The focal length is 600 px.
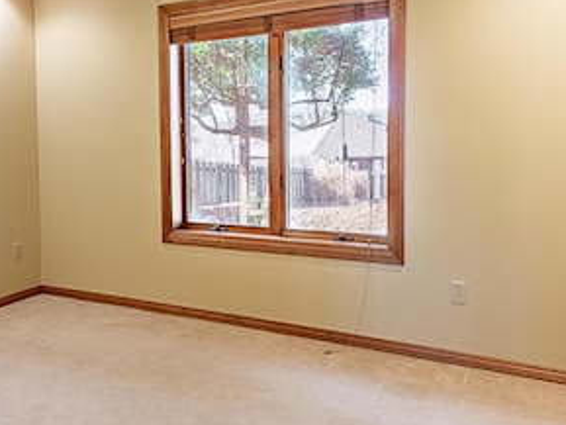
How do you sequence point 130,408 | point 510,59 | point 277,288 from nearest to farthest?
point 130,408 → point 510,59 → point 277,288

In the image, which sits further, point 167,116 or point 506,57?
point 167,116

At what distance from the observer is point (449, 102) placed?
3.33 meters

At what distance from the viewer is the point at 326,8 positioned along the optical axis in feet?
11.7

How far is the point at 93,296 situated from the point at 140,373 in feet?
4.80

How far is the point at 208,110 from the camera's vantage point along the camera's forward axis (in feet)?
13.3

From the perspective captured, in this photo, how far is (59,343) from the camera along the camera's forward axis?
343cm

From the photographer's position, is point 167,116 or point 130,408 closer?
point 130,408

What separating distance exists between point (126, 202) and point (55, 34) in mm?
1402

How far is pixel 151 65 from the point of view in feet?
13.1

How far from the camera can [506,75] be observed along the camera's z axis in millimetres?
3207

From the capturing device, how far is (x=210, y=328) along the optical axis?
389 cm

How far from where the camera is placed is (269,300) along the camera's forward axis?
386 cm

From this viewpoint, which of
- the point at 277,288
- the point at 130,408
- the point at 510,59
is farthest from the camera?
the point at 277,288

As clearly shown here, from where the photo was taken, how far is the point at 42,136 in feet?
14.3

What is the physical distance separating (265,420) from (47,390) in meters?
1.06

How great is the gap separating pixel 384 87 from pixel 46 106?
2.50 m

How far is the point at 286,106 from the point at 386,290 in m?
1.26

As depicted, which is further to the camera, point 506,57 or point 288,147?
point 288,147

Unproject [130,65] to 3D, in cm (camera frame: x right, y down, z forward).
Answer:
(-108, -104, 404)

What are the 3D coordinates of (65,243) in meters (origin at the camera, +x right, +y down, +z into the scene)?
(-1.68, 0.25, 4.39)

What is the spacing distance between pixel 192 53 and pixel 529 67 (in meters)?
2.03

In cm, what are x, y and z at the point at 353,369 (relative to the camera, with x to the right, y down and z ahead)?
(34, 81, 331)
